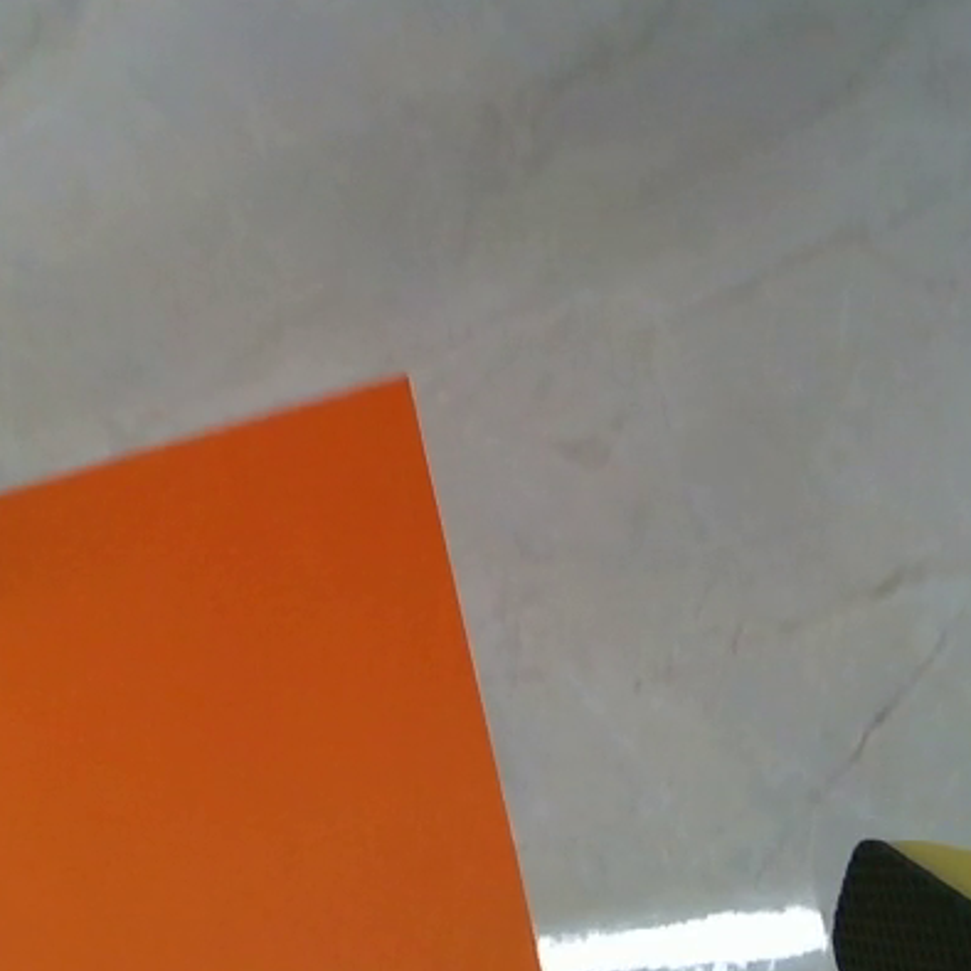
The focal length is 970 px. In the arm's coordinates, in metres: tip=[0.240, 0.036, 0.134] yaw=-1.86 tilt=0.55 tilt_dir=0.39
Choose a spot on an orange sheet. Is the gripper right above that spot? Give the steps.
Orange sheet: at (210, 881)
Where the gripper would land: (570, 664)
Gap right in the picture ≈ -0.092 m
Gap up in the picture ≈ -0.062 m
Picture right, in the arm's axes = (cos(yaw), sin(yaw)) = (cos(-1.86), sin(-1.86)) = (-0.285, -0.958)
Picture up, in the arm's axes = (-sin(yaw), cos(yaw)) = (0.958, -0.285)
Move = gap right × picture right + gap up × picture up = -0.092 × (-0.285, -0.958) + (-0.062) × (0.958, -0.285) = (-0.033, 0.106) m
Target = tip + move = (0.240, 0.036) + (-0.033, 0.106) = (0.207, 0.142) m
Distance to move = √((-0.033)² + 0.106²) = 0.111 m
Lined up (within 0.02 m)? 0.111 ≥ 0.02, so no
